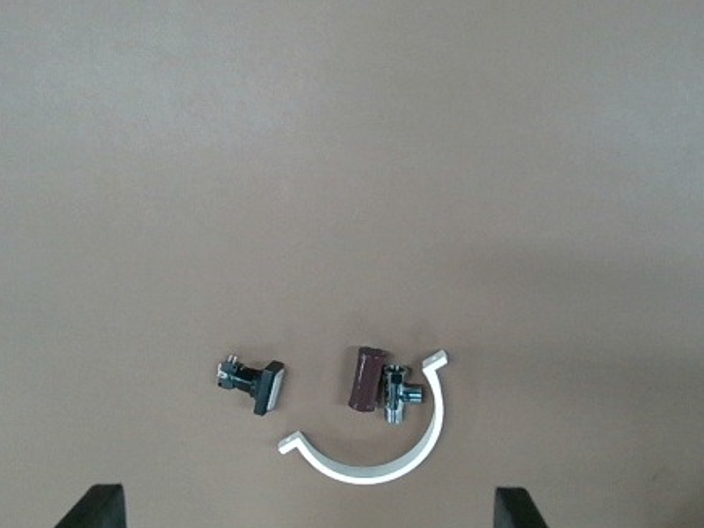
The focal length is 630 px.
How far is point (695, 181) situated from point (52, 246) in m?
0.645

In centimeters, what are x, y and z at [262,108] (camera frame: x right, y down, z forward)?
(-8.7, -15.0, 61.1)

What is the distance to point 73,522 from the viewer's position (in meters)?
0.128

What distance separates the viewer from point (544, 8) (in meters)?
0.590

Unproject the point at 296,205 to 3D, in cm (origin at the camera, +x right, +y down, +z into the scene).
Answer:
(-5.5, -5.7, 62.5)

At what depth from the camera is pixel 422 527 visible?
2.217 feet

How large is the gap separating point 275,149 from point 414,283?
0.628 feet

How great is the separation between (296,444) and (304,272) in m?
0.182

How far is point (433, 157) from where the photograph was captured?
61.4 cm

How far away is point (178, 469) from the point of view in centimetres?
67.2

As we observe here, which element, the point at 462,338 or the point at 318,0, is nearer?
the point at 318,0

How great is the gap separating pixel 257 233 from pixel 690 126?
0.433 metres

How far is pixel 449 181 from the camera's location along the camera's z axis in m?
0.618

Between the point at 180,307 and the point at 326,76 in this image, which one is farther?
the point at 180,307

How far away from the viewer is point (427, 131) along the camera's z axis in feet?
2.003

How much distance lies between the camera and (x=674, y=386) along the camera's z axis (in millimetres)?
644

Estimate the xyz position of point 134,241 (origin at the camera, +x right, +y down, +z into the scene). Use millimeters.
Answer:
(-221, -23, 635)

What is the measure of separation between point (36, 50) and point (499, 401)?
580 millimetres

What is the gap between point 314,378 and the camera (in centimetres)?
65.3

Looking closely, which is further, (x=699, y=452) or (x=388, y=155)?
(x=699, y=452)

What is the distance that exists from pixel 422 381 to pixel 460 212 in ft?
0.588
